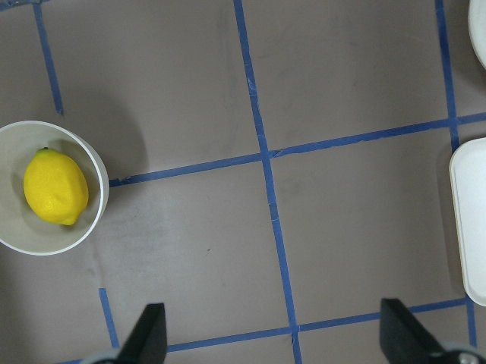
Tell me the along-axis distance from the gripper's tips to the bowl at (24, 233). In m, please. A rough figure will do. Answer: Approximately 0.25m.
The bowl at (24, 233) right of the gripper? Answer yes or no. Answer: No.
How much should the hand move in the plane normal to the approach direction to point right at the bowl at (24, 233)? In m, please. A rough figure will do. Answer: Left: 0.27m and down: 0.03m.
